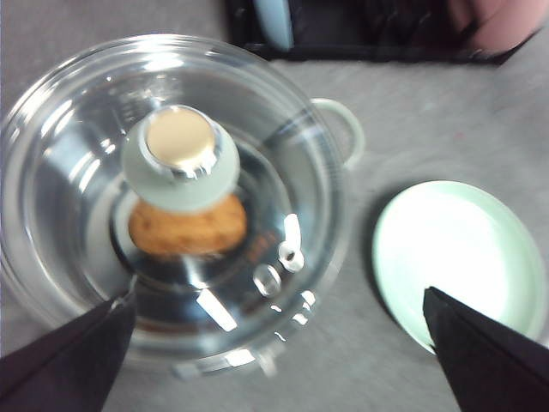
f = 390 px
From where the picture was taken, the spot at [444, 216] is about 46.7 cm away.
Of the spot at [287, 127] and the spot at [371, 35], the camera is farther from the spot at [371, 35].
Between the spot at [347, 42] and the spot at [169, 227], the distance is 36.5 cm.
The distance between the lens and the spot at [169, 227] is 30.4 cm.
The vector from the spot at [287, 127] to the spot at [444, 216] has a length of 24.2 cm.
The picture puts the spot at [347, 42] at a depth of 52.3 cm.
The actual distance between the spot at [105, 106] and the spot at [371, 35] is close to 37.0 cm.
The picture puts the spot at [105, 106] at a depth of 30.4 cm.
